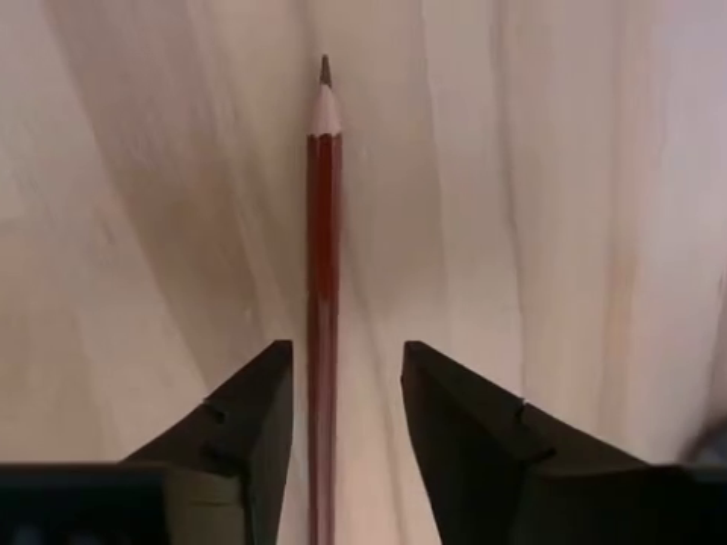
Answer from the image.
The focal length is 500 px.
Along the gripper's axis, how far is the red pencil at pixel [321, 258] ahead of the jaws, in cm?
About 1.4 centimeters.
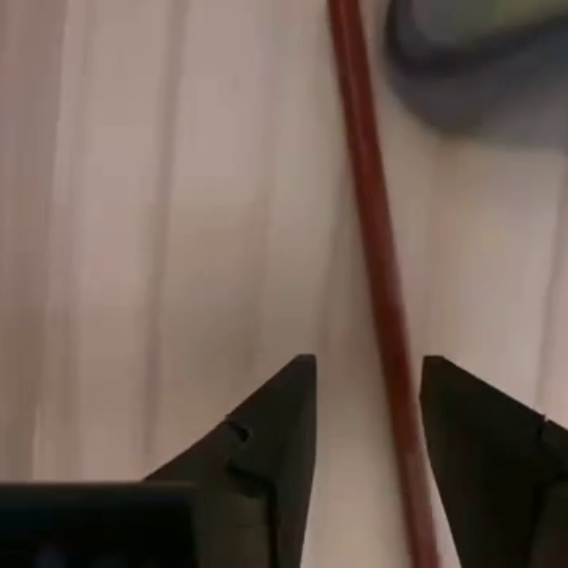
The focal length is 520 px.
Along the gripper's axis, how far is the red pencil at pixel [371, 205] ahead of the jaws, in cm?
About 2.4 centimeters.
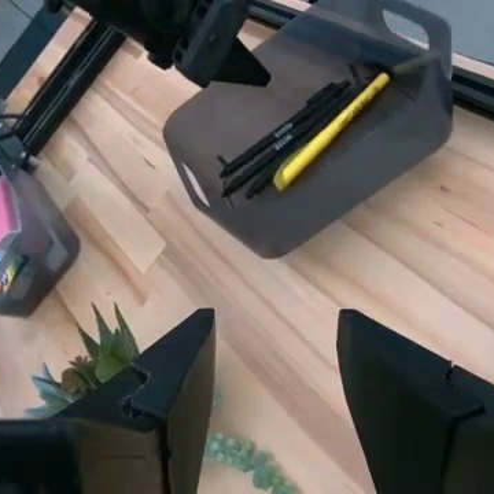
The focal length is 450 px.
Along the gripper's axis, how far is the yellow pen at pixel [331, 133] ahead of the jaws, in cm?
About 25.4 centimeters.
